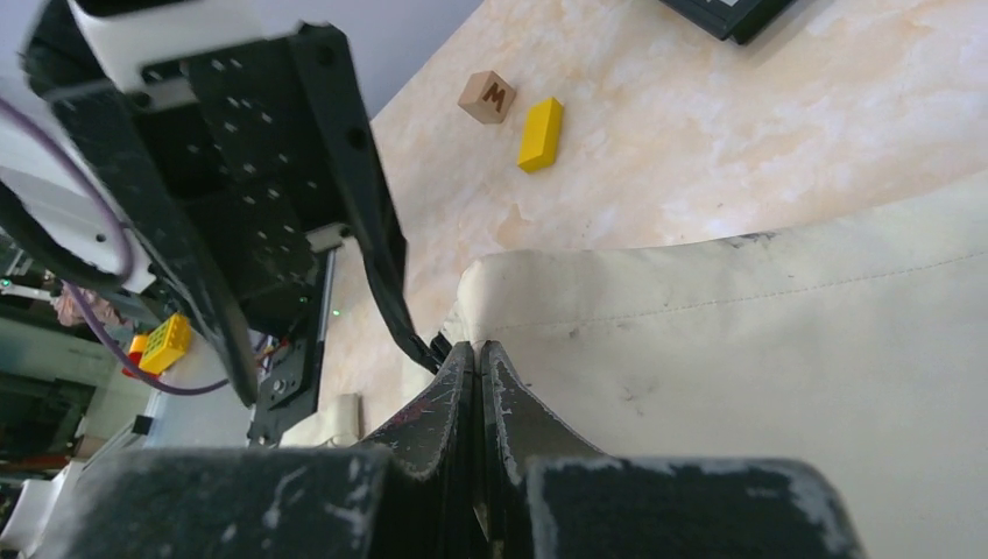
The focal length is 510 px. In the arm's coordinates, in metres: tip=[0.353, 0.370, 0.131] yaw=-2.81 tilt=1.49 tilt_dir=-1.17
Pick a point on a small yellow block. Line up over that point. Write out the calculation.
Small yellow block: pixel (543, 125)
Where the gripper would land: (648, 433)
Gap right in the picture ≈ -0.034 m
Gap up in the picture ≈ 0.221 m
Picture right, in the arm's axes = (cos(yaw), sin(yaw)) = (cos(-2.81), sin(-2.81)) = (-0.946, -0.326)
Picture up, in the arm's axes = (-sin(yaw), cos(yaw)) = (0.326, -0.946)
Move = gap right · picture right + gap up · picture up = -0.034 · (-0.946, -0.326) + 0.221 · (0.326, -0.946) = (0.104, -0.198) m
New position = tip + move = (0.353, 0.370) + (0.104, -0.198) = (0.457, 0.172) m
Distance to move = √(0.104² + (-0.198)²) = 0.224 m
Lined up before moving (within 0.02 m)? 0.224 ≥ 0.02, so no
